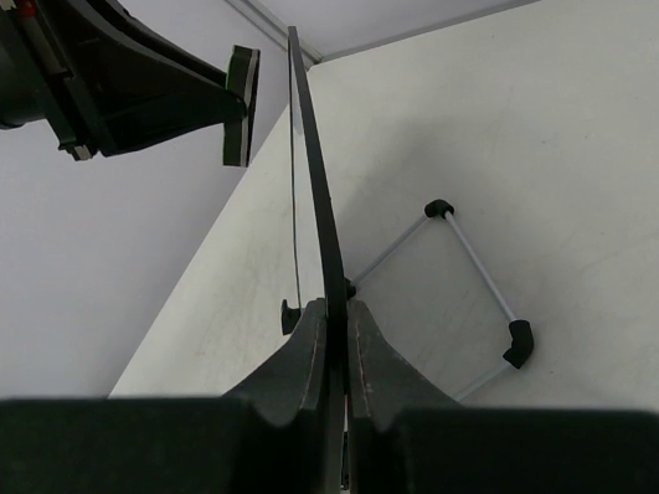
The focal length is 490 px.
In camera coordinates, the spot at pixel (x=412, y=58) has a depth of 0.540m.
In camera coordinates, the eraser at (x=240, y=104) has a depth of 0.295m.
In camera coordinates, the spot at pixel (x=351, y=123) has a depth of 0.581m.
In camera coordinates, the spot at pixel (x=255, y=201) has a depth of 0.718m.
